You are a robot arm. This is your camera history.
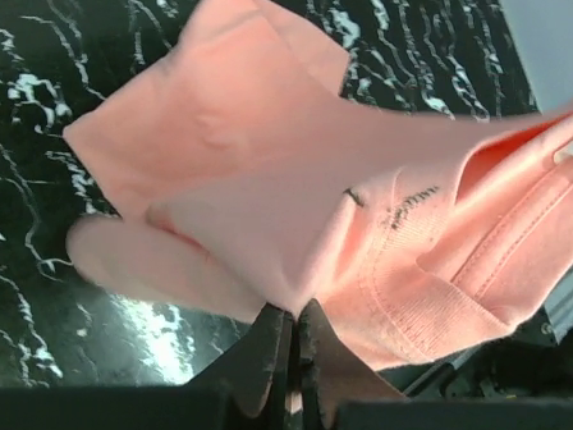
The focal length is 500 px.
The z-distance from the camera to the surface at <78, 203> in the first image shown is 400 millimetres.
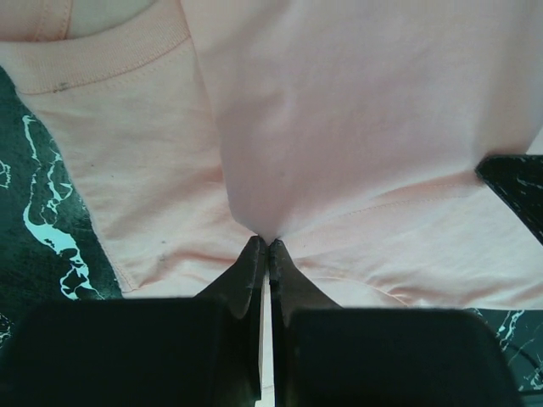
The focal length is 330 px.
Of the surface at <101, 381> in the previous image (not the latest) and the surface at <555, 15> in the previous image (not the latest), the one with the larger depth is the surface at <555, 15> in the previous image (not the latest).
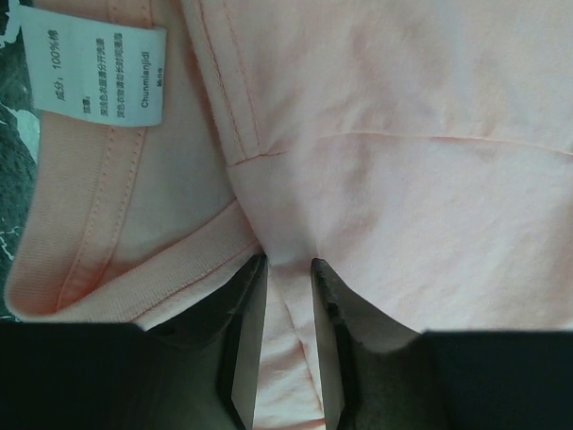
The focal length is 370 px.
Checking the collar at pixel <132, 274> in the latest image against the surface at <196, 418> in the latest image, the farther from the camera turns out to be the collar at pixel <132, 274> in the latest image.
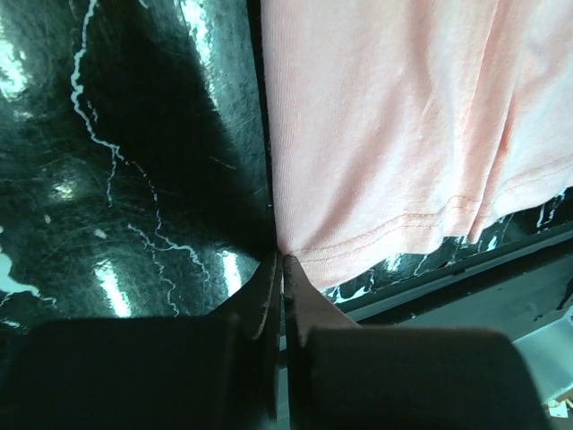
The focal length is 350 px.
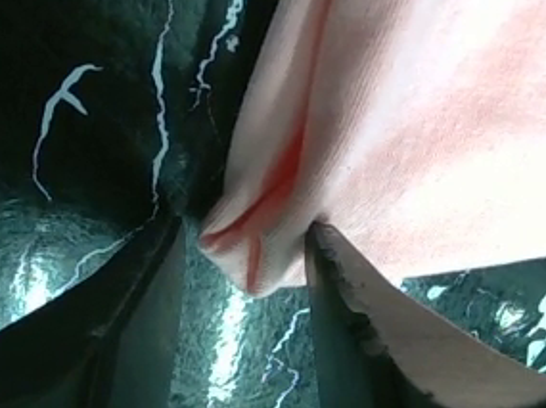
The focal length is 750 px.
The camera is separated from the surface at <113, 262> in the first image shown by 379 millimetres.
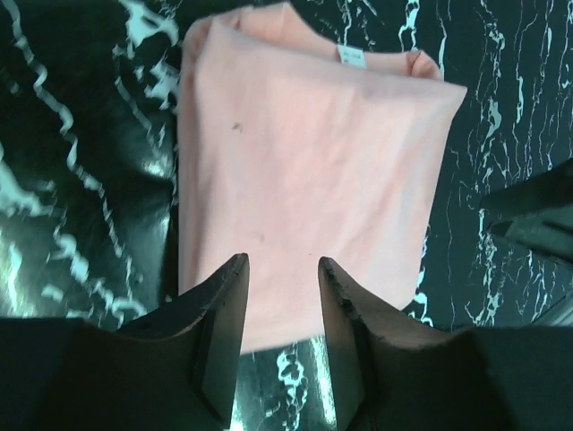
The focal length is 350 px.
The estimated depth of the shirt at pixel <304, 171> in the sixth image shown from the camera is 229 millimetres.
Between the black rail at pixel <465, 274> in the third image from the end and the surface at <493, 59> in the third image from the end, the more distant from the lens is the black rail at pixel <465, 274> in the third image from the end.
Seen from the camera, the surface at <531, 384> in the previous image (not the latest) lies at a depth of 74 millimetres.
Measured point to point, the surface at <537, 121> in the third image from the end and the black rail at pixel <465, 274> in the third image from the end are 123 millimetres apart.
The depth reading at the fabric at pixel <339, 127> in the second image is 173 millimetres.
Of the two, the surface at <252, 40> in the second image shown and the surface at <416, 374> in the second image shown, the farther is the surface at <252, 40> in the second image shown.
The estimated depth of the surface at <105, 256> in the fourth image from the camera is 118 millimetres.
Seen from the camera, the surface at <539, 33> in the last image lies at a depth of 400 millimetres.
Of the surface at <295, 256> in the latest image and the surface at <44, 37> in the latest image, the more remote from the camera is the surface at <295, 256> in the latest image.
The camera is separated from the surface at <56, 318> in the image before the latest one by 93 millimetres.
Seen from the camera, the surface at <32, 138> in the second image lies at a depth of 165 millimetres.
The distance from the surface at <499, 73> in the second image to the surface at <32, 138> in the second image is 237 millimetres.
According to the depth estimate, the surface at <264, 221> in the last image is 222 millimetres from the camera.
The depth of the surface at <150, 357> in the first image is 413 millimetres.
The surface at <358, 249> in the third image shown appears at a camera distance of 157 millimetres.
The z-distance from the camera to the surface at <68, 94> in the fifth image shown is 123 millimetres.
